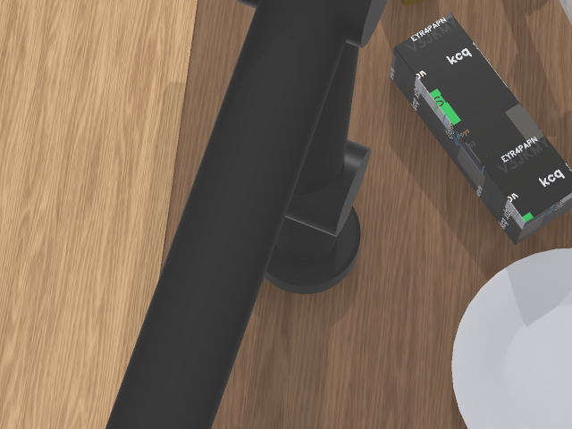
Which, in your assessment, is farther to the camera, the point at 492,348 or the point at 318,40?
the point at 492,348

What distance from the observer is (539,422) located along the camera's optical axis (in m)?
1.39

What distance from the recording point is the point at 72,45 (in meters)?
2.23

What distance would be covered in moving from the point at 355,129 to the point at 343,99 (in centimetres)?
38.8

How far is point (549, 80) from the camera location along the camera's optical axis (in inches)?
59.10

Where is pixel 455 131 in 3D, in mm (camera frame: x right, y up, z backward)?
(157, 77, -1416)

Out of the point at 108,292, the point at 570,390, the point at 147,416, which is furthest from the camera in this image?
the point at 108,292

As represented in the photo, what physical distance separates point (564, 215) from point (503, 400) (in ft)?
0.63

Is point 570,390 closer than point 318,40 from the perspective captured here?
No

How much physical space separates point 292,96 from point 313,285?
1.623 ft

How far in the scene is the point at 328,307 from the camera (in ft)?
4.69

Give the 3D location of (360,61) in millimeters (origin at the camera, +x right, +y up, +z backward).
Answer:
(74, 151, -1510)

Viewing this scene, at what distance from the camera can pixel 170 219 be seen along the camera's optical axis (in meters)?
1.46

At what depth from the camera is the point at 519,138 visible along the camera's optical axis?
1408 millimetres

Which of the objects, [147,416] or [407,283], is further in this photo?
[407,283]

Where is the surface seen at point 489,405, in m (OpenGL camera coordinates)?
(0.185, -0.173, -1.387)

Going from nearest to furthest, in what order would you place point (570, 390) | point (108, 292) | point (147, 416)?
1. point (147, 416)
2. point (570, 390)
3. point (108, 292)

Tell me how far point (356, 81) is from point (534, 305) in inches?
11.08

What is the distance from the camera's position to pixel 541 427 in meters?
1.39

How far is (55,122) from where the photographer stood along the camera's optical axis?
2.19 m

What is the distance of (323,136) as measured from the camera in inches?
44.79

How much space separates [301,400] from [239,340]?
19.20 inches
